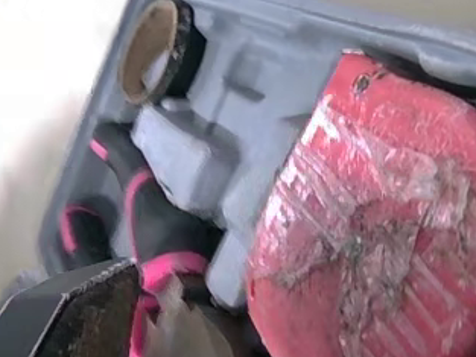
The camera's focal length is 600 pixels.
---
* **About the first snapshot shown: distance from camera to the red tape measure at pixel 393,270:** 93 mm.
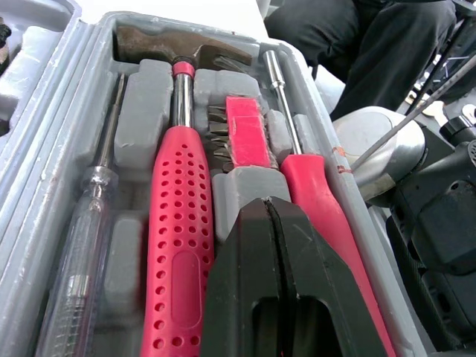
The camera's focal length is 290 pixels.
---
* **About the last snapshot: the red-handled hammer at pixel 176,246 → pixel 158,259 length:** 6 mm.
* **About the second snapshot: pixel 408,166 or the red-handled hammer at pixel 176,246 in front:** The red-handled hammer at pixel 176,246.
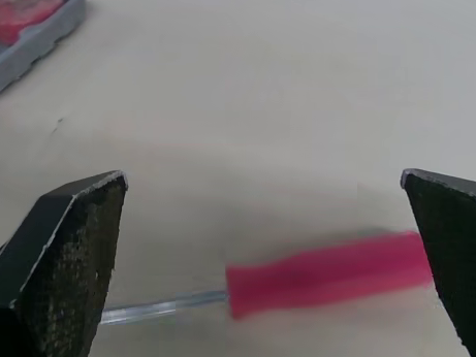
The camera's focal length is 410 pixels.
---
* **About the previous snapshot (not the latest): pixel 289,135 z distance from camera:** 139 mm.
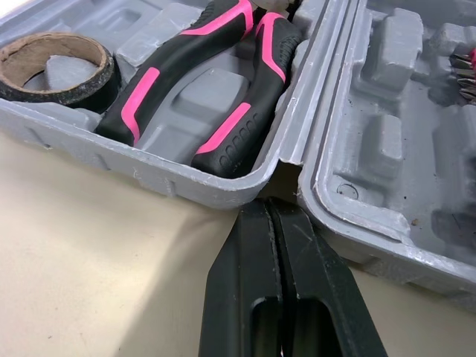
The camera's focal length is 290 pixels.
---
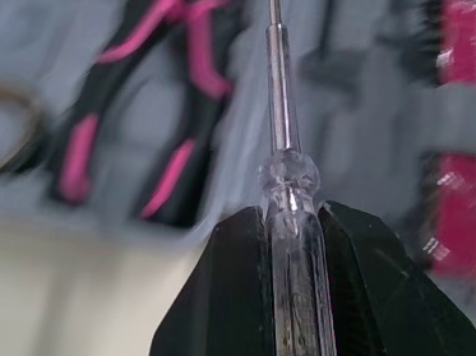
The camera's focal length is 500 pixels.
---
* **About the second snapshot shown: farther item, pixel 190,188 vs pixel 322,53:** Pixel 322,53.
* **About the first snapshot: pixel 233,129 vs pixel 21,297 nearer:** Pixel 21,297.
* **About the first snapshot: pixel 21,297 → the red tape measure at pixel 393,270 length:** 55 mm.
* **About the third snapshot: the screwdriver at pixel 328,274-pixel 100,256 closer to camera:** Pixel 100,256.
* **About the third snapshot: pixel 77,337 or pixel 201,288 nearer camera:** Pixel 77,337.
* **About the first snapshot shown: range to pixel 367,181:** 103 mm.
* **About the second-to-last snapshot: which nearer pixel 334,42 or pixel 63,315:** Pixel 63,315.
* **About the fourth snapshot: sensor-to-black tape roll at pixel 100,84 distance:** 104 mm.
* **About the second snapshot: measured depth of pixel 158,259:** 84 mm.
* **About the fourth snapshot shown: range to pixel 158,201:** 99 mm.
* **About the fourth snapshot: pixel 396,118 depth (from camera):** 112 mm.
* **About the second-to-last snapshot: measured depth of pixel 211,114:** 111 mm.
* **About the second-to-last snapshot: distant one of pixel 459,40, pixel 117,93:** Pixel 459,40.
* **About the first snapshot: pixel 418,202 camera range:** 93 mm.
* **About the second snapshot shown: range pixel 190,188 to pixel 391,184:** 236 mm.
